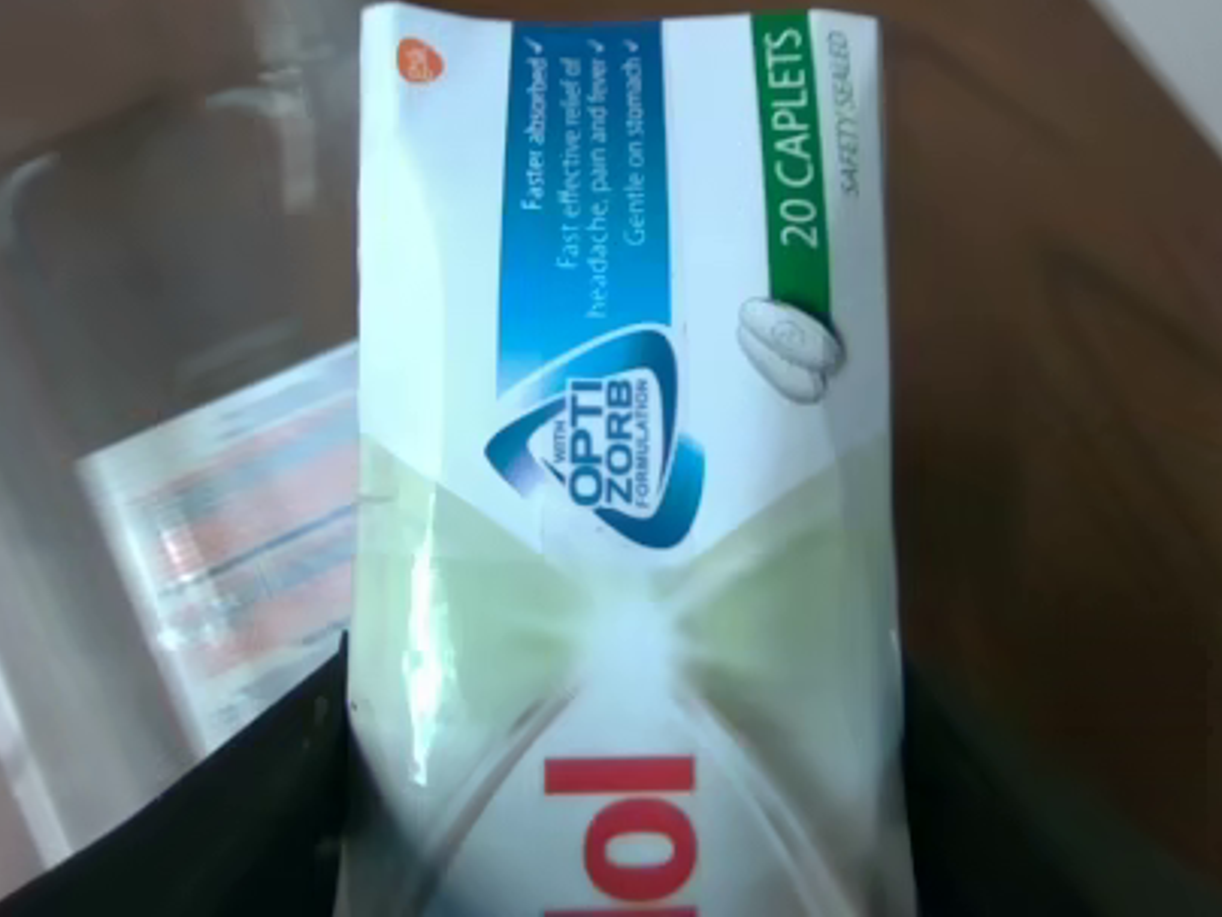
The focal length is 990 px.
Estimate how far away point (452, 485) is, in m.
0.080
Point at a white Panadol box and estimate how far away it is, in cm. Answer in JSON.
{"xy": [630, 709], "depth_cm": 7.6}
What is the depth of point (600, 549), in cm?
7.8
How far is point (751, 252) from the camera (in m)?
0.084
